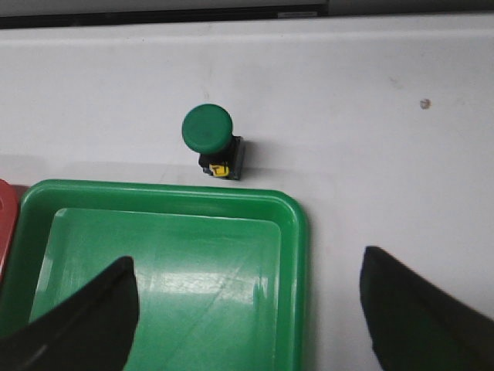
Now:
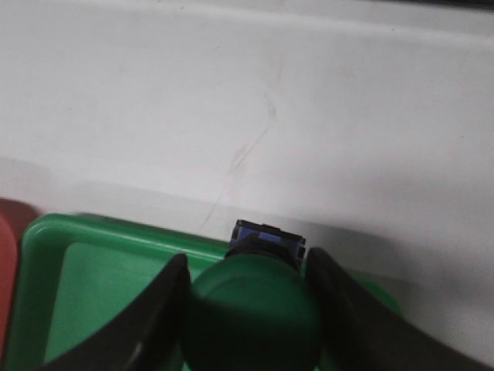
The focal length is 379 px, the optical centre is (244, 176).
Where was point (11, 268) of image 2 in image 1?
[12, 221]
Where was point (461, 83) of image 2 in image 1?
[332, 62]
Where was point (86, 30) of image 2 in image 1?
[72, 63]
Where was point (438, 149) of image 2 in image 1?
[323, 105]
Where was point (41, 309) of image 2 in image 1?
[34, 261]
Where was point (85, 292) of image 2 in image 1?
[70, 246]
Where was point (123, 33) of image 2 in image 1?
[99, 62]
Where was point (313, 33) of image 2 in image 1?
[230, 45]
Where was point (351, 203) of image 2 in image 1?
[268, 149]
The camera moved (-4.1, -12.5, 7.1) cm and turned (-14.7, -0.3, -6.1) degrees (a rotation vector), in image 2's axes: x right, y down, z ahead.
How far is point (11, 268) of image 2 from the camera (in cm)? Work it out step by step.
Match in image 1: (12, 221)
Lens distortion: small
Corrected for the turn = (12, 221) rotated by (14.7, 0.3, 6.1) degrees = (14, 98)
Shift in y = 98 - 268 = -170 px
Pixels from centre = 98 - 176 = -78 px
Depth = (focal length * move down - pixels from centre * move ahead) / shift = (379 * (-12.5) - (-78) * 7.1) / (-170) = (-4737.5 - (-553.8)) / (-170) = -4183.7 / (-170) = 24.6 cm
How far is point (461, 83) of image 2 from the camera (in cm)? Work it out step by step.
Match in image 1: (332, 62)
Lens distortion: small
Corrected for the turn = (332, 62) rotated by (14.7, 0.3, 6.1) degrees = (363, -44)
Shift in y = -44 - 83 = -127 px
Pixels from centre = -44 - 176 = -220 px
Depth = (focal length * move down - pixels from centre * move ahead) / shift = (379 * (-12.5) - (-220) * 7.1) / (-127) = (-4737.5 - (-1562)) / (-127) = -3175.5 / (-127) = 25.0 cm
